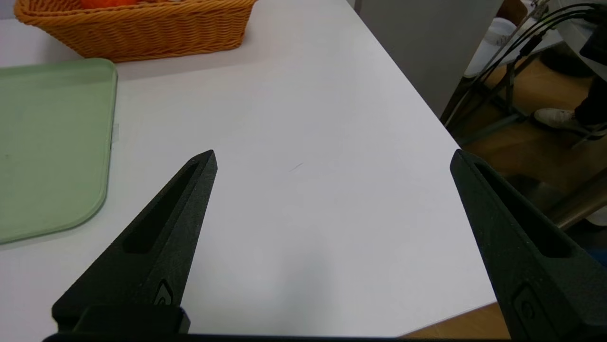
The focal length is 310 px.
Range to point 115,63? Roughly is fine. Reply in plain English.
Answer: Along the camera's viewing axis, point 115,63 is 0.44 meters out.
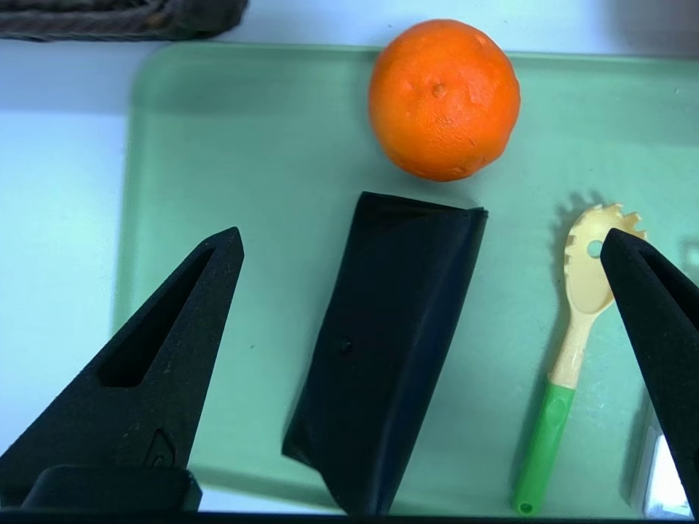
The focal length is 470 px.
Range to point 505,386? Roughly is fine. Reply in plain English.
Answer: Along the camera's viewing axis, point 505,386 is 0.26 meters out.
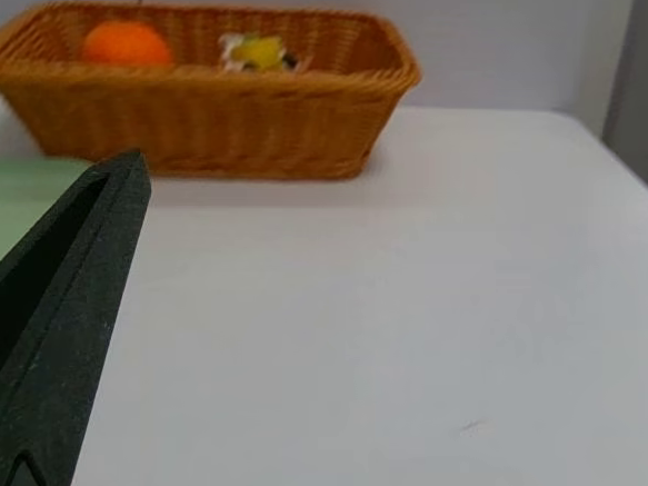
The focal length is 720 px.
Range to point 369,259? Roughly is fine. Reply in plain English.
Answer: Along the camera's viewing axis, point 369,259 is 0.42 meters out.
